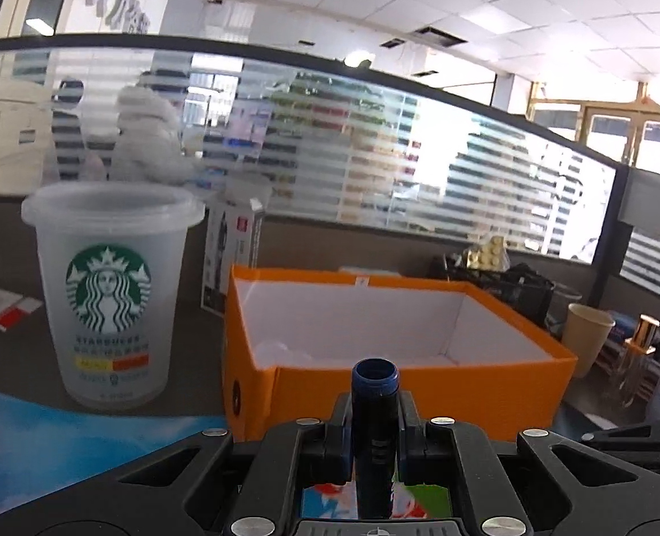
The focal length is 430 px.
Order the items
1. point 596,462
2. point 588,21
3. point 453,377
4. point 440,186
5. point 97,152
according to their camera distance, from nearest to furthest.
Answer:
point 596,462
point 453,377
point 97,152
point 440,186
point 588,21

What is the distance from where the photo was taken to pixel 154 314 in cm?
32.7

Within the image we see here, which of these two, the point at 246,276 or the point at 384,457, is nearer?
the point at 384,457

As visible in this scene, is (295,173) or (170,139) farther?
(295,173)

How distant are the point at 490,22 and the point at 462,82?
1.610 metres

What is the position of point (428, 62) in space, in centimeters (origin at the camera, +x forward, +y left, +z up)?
(505.1, -121.8, 271.7)

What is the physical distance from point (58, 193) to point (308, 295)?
0.898ft

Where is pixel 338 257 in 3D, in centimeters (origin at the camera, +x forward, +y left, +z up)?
(60.6, -1.2, 1.5)

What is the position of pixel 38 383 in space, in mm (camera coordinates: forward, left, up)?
(328, 283, -102)

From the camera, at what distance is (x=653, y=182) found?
24.78 inches

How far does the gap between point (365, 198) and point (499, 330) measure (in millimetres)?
264

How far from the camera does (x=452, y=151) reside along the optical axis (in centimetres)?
60.4

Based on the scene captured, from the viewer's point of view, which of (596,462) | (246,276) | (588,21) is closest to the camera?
(596,462)

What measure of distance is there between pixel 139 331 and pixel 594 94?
5449 millimetres

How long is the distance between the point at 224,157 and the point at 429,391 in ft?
1.311

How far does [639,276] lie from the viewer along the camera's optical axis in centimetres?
66.1

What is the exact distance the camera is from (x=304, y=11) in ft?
14.618

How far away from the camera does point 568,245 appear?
28.06 inches

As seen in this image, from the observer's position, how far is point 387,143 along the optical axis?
579 millimetres

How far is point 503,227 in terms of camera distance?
2.185 ft

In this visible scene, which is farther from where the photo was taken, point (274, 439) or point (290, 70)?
point (290, 70)

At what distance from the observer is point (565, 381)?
0.331 meters

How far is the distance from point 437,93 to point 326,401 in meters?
0.483
